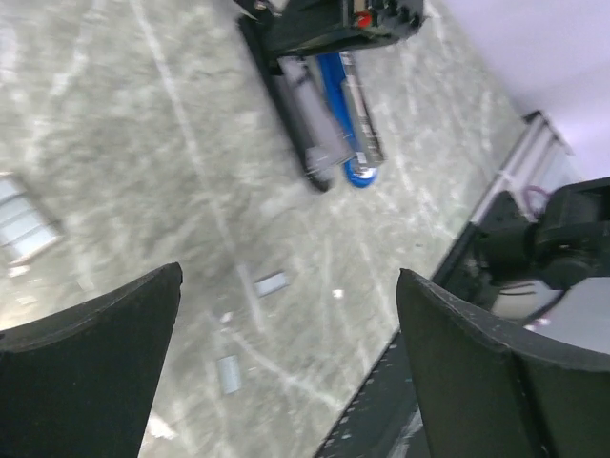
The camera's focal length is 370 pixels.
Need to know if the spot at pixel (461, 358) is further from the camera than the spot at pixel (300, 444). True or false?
False.
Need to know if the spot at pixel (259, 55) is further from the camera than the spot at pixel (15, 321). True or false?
True.
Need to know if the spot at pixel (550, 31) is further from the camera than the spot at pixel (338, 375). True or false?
True.
